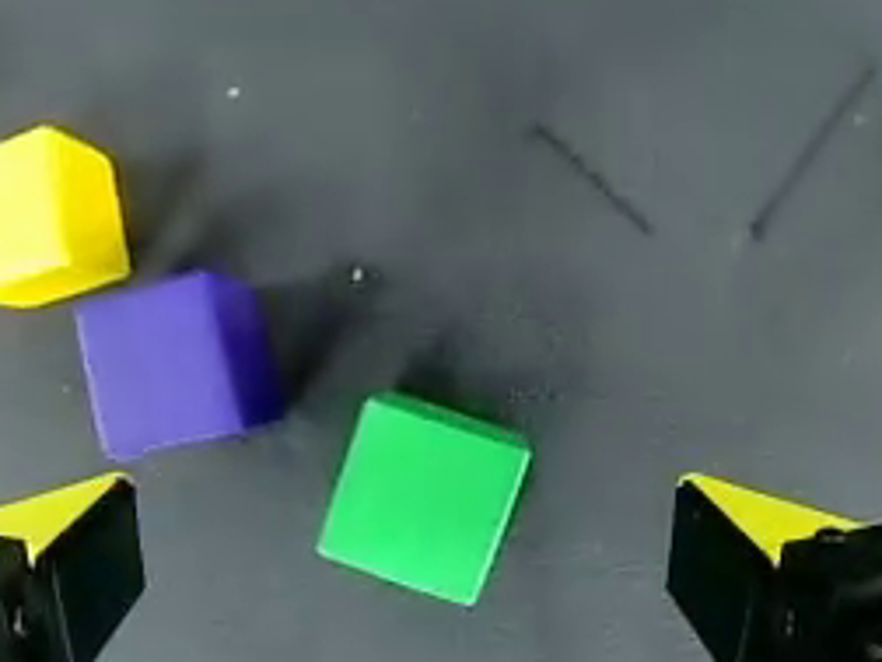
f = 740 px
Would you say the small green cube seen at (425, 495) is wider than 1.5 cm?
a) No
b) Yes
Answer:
b
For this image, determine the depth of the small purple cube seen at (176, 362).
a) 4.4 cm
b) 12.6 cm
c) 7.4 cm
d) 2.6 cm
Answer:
b
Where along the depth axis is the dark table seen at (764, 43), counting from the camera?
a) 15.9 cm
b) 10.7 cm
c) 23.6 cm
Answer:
a
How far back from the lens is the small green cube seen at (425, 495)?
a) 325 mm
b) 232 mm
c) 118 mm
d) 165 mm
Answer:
c
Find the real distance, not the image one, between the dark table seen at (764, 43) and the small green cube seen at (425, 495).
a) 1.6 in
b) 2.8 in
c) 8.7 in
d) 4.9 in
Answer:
d
